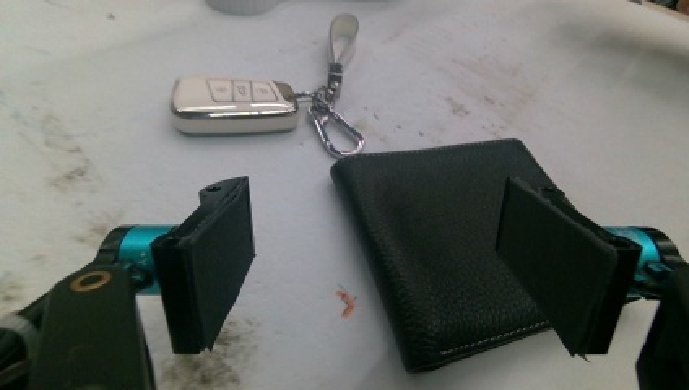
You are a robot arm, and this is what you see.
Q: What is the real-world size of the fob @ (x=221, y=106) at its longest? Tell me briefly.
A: Looks like 6.4 cm.
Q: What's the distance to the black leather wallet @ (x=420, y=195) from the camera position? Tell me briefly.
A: It's 16.6 cm away.
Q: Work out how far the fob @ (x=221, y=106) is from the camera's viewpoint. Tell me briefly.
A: 18.6 cm from the camera.
